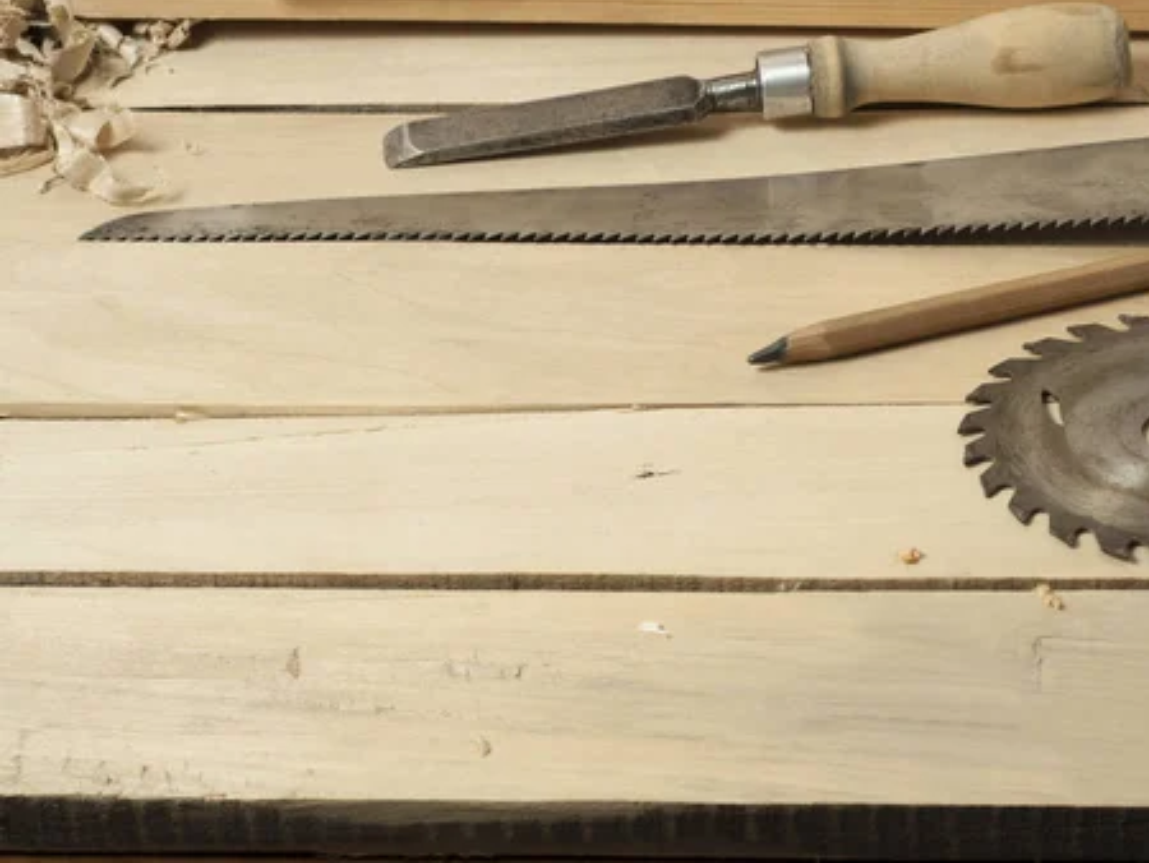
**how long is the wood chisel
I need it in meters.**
0.27

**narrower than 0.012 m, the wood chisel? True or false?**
False.

